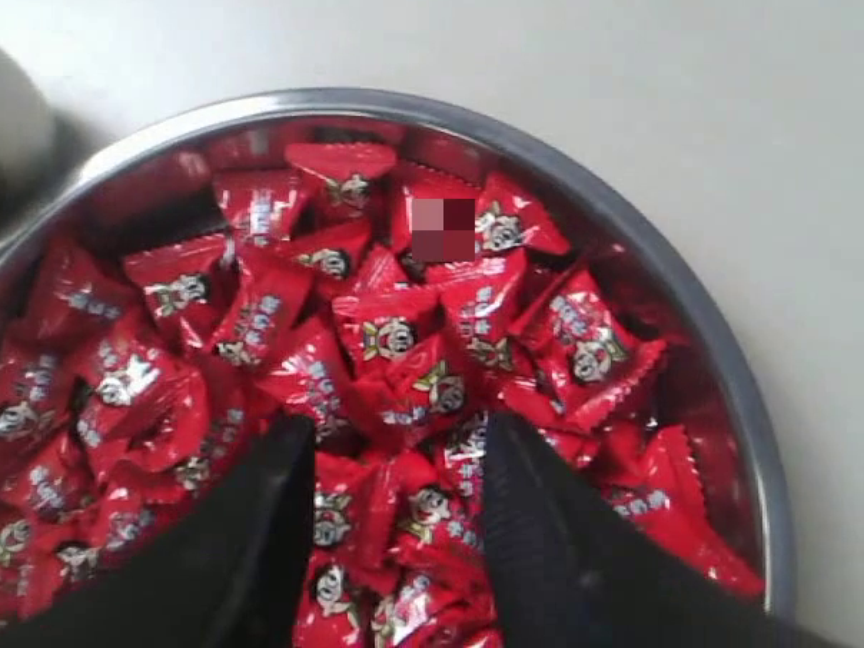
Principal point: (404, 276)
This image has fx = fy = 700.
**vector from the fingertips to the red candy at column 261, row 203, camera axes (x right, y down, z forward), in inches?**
[-1.6, -2.1, 3.5]

